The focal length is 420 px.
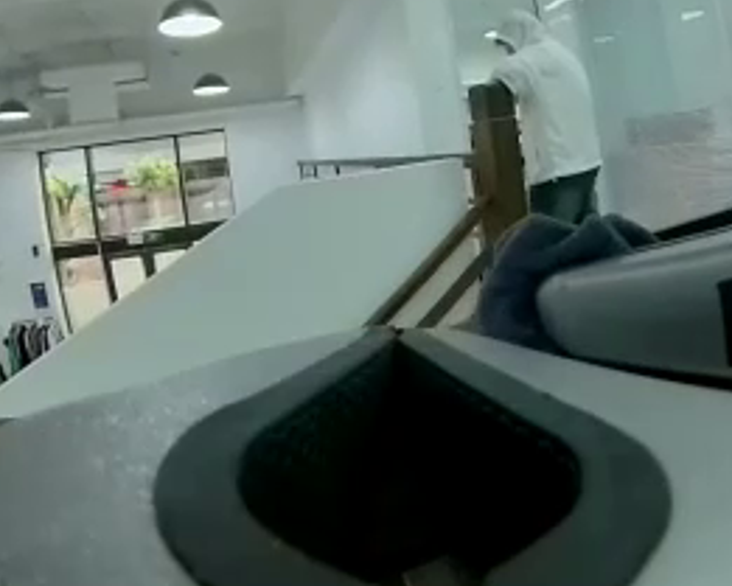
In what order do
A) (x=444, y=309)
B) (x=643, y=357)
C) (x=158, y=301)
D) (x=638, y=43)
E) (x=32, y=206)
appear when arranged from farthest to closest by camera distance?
(x=32, y=206) > (x=638, y=43) > (x=444, y=309) > (x=158, y=301) > (x=643, y=357)

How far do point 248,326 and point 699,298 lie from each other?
163.1 centimetres

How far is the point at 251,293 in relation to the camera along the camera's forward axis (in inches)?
62.96

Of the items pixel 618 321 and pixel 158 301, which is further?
pixel 158 301

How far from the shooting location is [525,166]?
172.5 centimetres

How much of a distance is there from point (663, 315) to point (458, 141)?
2770mm

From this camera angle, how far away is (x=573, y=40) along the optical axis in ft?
9.234

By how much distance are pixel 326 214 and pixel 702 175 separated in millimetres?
2611

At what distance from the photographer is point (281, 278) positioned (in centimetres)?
161.5

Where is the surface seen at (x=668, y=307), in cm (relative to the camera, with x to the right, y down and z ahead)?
(6.8, 0.8, 8.9)

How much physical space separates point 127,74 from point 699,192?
6335mm

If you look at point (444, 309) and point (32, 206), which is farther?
point (32, 206)

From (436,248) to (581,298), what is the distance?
5.404 ft

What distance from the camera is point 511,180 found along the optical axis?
1652 mm

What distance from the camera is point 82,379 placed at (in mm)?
1526

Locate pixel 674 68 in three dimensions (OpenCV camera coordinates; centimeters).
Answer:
(218.3, -138.2, 223.8)

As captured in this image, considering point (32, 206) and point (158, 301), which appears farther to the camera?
point (32, 206)

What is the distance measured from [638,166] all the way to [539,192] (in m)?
1.790

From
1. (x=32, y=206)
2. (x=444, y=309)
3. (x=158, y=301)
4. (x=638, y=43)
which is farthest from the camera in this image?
(x=32, y=206)

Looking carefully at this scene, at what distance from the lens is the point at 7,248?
5.756 metres

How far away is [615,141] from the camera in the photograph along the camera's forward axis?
2.998 m

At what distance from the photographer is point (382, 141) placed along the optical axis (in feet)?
11.010

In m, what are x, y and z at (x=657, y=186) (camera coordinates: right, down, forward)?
(2.213, -0.654, 2.778)
